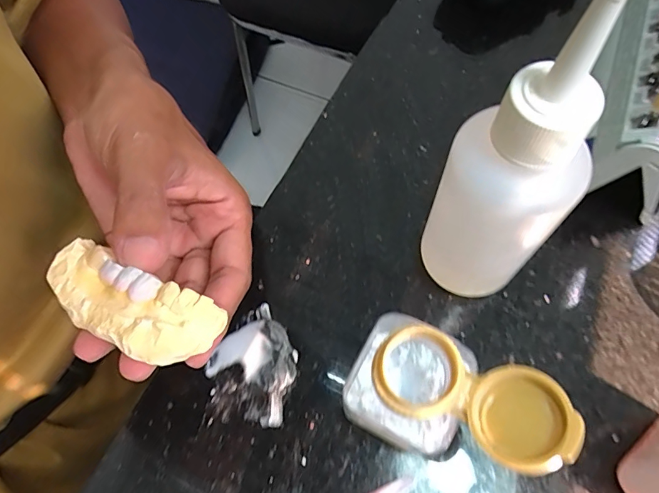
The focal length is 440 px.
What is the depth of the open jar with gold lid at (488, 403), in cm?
16.4
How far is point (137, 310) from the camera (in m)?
0.149
